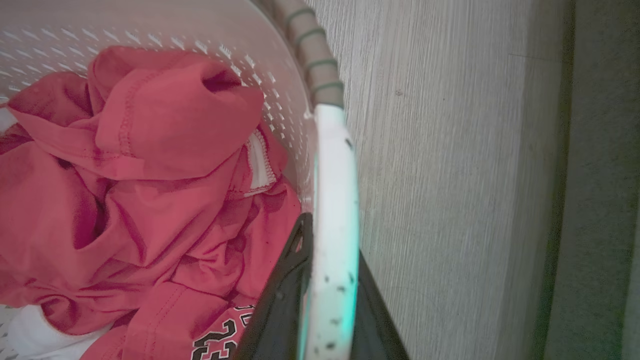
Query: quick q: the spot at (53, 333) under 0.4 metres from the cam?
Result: Yes
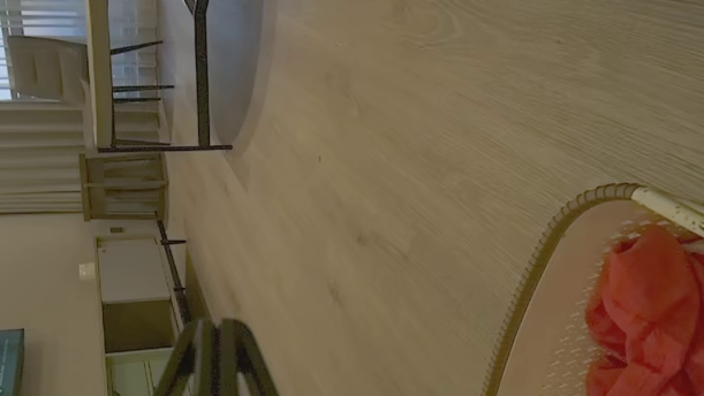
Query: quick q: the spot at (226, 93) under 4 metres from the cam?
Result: Yes
